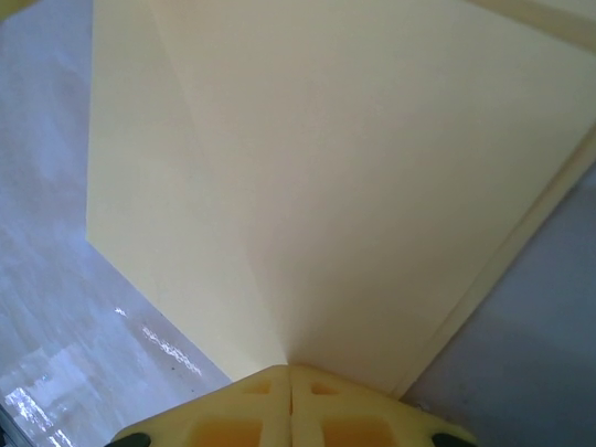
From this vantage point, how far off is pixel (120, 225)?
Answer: ~0.116 m
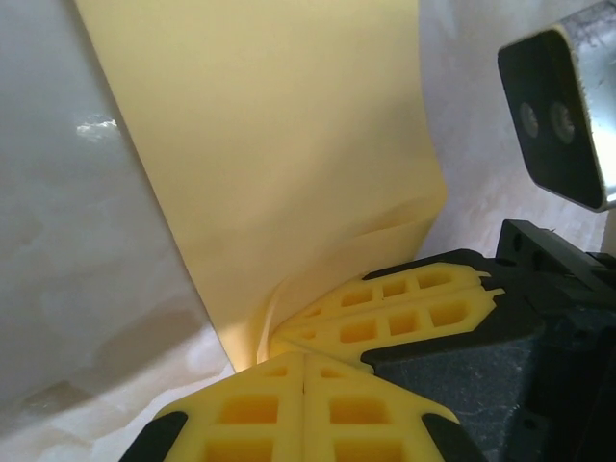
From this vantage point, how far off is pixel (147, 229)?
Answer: ~0.085 m
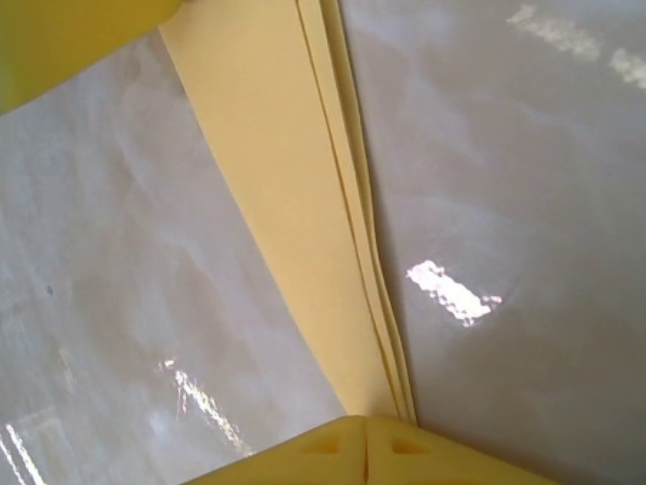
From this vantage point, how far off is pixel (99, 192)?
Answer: ~0.152 m
